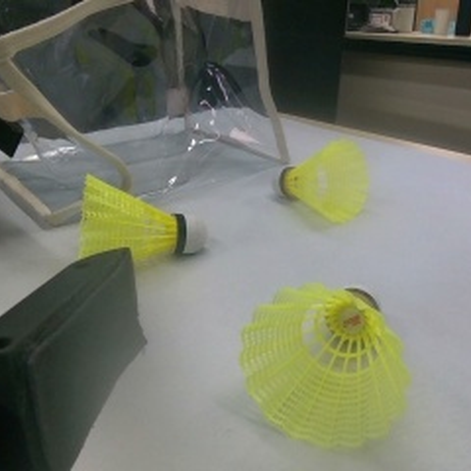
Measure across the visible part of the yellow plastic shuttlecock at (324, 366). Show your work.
Real size ≈ 6.3 cm
Edges: (242, 366), (405, 366)
Apparent size = 405 - 242 = 163 px
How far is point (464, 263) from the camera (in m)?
0.283
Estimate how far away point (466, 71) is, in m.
1.609
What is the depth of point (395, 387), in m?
0.160
